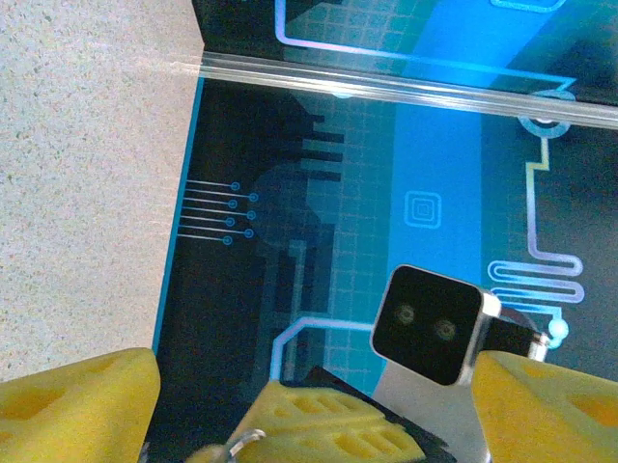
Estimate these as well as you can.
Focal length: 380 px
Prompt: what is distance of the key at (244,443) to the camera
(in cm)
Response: 8.2

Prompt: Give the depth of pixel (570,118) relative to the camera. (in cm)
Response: 83.6

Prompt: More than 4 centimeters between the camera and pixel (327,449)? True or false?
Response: true

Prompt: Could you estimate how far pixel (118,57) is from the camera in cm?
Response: 40.3

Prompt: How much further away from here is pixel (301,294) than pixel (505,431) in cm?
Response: 63.9

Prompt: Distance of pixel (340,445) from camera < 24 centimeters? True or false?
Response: true

